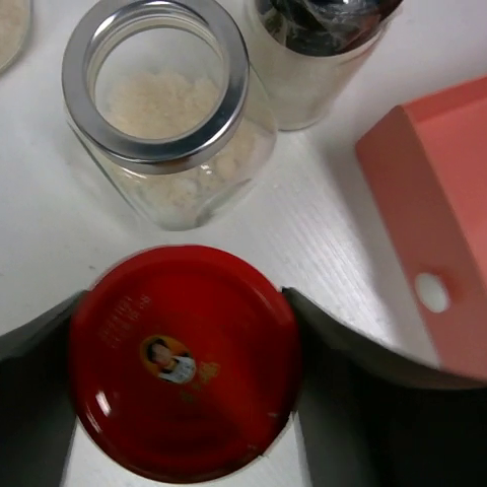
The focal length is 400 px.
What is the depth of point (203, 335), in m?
0.107
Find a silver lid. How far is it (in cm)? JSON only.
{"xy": [177, 154], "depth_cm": 14.0}
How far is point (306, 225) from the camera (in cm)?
24.1
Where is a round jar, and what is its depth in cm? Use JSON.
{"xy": [170, 114], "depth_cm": 23.9}
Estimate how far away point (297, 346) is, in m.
0.097
